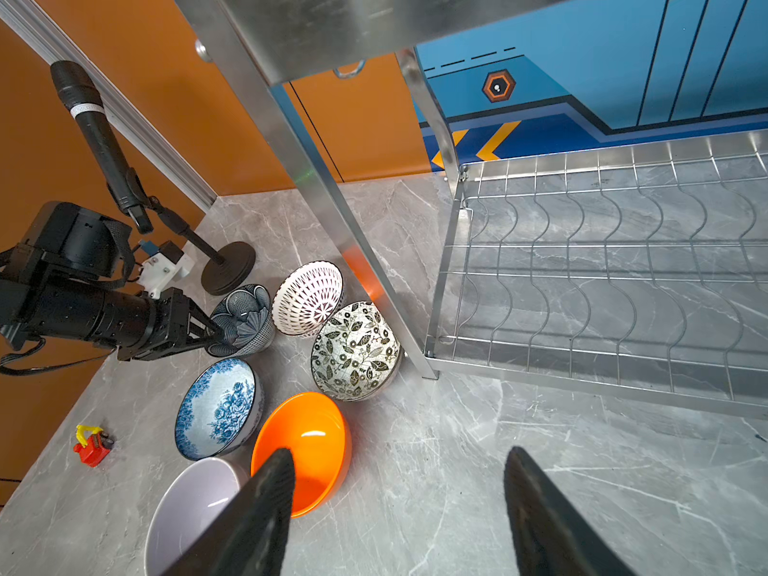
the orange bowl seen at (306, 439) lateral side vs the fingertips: left
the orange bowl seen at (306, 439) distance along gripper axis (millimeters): 196
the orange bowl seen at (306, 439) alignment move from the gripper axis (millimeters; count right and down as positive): -109, 232
